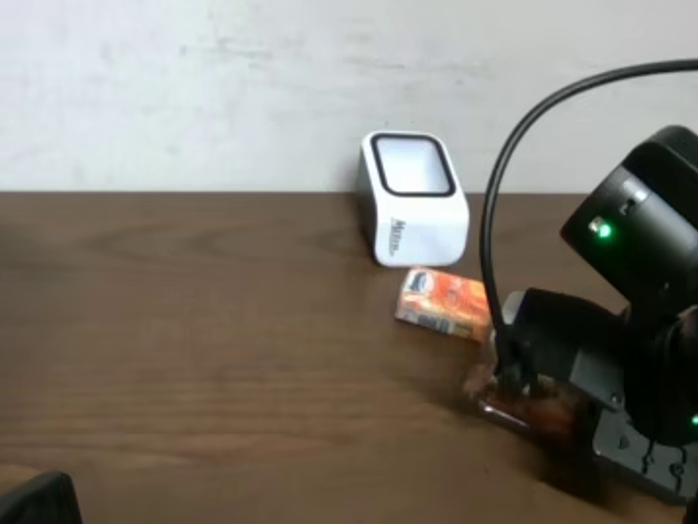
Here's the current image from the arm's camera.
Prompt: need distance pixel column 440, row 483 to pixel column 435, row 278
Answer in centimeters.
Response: It comes to 20.2 cm.

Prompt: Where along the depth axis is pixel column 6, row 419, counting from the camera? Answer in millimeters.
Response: The depth is 397 mm.

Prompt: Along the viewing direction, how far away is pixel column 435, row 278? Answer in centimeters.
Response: Roughly 54.9 cm.

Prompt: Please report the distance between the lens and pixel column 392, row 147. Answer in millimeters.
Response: Maybe 614 mm.

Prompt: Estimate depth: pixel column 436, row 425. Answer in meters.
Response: About 0.433 m from the camera.

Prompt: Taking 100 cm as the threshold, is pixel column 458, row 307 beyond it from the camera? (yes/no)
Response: No

